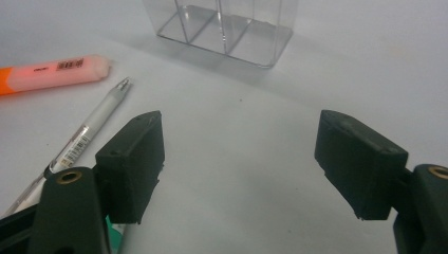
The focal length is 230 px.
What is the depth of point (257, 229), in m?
0.130
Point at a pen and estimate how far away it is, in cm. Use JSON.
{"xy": [64, 161], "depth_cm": 16.1}
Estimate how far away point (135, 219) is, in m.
0.073
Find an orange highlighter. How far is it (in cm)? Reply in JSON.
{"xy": [85, 69], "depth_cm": 19.5}
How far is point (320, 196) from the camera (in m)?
0.136
